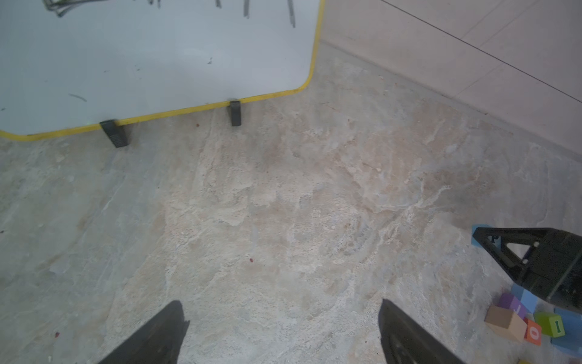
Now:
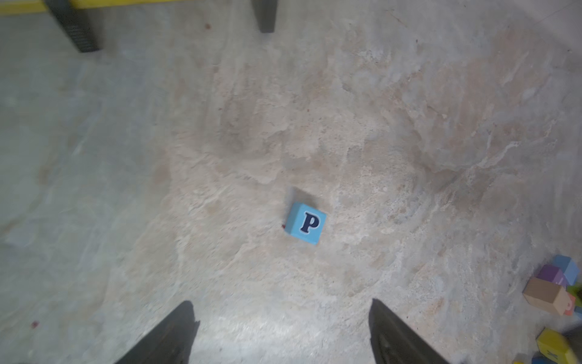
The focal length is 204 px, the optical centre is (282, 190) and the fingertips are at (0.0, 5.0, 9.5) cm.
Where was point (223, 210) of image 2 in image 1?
[202, 246]
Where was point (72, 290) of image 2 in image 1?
[87, 307]
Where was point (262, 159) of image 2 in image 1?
[233, 208]
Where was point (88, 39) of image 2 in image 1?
[122, 140]
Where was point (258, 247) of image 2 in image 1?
[228, 275]
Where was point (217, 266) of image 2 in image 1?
[195, 291]
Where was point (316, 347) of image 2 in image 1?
out of view
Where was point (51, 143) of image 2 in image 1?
[90, 203]
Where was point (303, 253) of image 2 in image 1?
[265, 280]
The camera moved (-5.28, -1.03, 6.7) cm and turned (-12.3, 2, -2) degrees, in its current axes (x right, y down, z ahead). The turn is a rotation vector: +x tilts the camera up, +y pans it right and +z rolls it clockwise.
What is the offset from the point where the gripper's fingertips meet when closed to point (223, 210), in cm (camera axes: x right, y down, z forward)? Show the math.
Same point in image 1: (202, 246)
Lens distortion: small
With the camera's turn undone = (202, 246) rotated by (12.3, -2, 2) degrees = (195, 198)
Disparity in x = 195 − 223 = -28 px
Pixels from centre = 195 − 282 = -87 px
Depth = (focal length × move right − pixels from centre × move ahead) ÷ disparity = (204 × (-5.28) − (-87) × 6.7) ÷ (-28) = (-1077.12 − (-582.9)) ÷ (-28) = -494.22 ÷ (-28) = 17.7 cm
Right of the camera ≈ -5.1 cm
Down from the camera ≈ 1.6 cm
From the fingertips = (right, down, depth) − fingertips = (-5.1, 1.6, 17.7) − (0.0, 5.0, 9.5) = (-5.1, -3.4, 8.2) cm
Between the fingers? no
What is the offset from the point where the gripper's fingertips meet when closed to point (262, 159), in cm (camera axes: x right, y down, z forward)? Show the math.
Same point in image 1: (233, 208)
Lens distortion: small
With the camera's turn undone = (233, 208) rotated by (12.3, -2, 2) degrees = (225, 162)
Disparity in x = 225 − 262 = -37 px
Pixels from centre = 225 − 282 = -57 px
Depth = (focal length × move right − pixels from centre × move ahead) ÷ disparity = (204 × (-5.28) − (-57) × 6.7) ÷ (-37) = (-1077.12 − (-381.9)) ÷ (-37) = -695.22 ÷ (-37) = 18.8 cm
Right of the camera ≈ -1.8 cm
Down from the camera ≈ -2.7 cm
From the fingertips = (right, down, depth) − fingertips = (-1.8, -2.7, 18.8) − (0.0, 5.0, 9.5) = (-1.8, -7.7, 9.3) cm
Between the fingers? no
